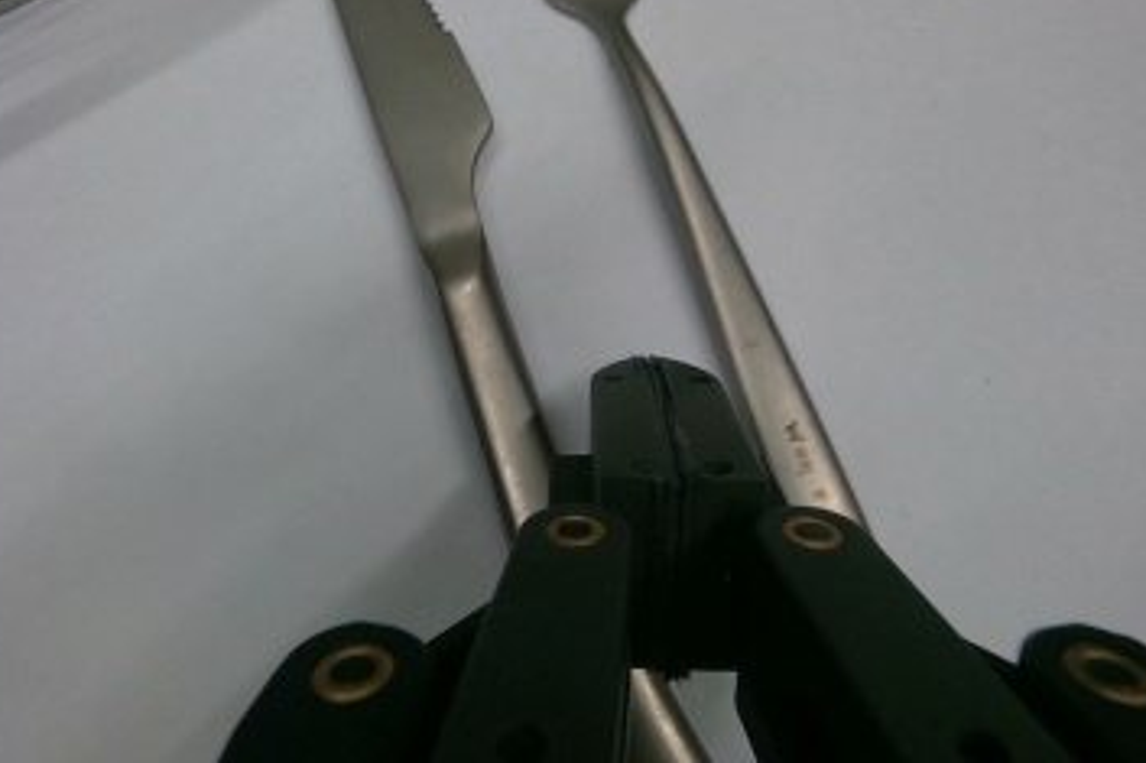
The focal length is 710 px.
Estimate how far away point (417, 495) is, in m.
0.111
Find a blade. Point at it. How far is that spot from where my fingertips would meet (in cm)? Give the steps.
Where the fingertips would meet: at (647, 420), depth ≈ 11.4 cm
Blade: at (426, 105), depth ≈ 13.7 cm
Forward = object depth - fingertip depth = 13.7 - 11.4 = 2.3 cm
Right of the fingertips ≈ -4.1 cm
Down from the fingertips ≈ -6.0 cm
Distance = √(forward² + right² + down²) = √(2.3² + (-4.1)² + (-6.0)²) = 7.6 cm
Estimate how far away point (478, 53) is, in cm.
14.5
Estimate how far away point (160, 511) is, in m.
0.107
